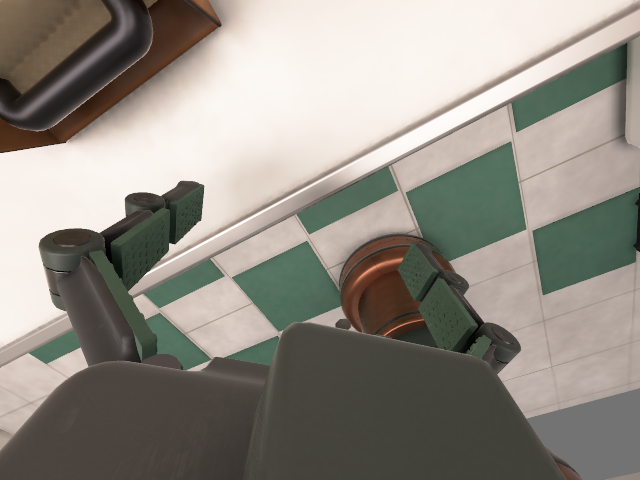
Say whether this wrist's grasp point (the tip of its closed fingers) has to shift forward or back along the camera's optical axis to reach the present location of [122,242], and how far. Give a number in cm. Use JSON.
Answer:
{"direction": "back", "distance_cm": 8.0}

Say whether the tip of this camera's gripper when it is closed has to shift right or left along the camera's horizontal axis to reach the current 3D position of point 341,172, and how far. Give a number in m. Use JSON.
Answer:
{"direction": "right", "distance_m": 0.023}

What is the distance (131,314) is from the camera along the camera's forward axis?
0.07 meters

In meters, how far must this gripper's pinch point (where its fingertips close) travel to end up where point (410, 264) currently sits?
0.07

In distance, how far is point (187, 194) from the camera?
0.453 feet

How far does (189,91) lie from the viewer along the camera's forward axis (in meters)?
0.17

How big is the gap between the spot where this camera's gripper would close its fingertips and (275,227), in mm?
1000

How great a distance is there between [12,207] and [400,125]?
0.31m

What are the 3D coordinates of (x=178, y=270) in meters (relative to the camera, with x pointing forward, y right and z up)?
(0.230, -0.126, -0.027)

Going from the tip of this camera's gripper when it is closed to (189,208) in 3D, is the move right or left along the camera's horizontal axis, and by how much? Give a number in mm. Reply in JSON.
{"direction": "left", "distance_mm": 65}

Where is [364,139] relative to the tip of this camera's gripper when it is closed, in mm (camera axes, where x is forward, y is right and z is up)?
(14, 39, 66)

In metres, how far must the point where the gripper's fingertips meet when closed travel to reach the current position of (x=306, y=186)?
0.04

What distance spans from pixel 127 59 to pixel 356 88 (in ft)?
0.41

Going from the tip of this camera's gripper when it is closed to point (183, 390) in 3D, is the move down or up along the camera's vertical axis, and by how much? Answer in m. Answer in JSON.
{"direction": "down", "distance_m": 0.030}

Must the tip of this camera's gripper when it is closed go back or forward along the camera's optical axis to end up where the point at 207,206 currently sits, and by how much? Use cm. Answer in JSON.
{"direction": "forward", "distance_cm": 3.6}

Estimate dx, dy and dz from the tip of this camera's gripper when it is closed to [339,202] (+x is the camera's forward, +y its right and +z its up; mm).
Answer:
(922, 89, 153)

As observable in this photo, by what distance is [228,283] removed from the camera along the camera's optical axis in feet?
4.24

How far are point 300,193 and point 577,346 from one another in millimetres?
2179

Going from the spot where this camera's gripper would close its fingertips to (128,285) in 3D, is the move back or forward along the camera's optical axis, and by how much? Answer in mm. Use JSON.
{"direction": "back", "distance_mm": 71}

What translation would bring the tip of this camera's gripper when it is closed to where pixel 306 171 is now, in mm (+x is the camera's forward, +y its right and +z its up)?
(24, -4, 46)
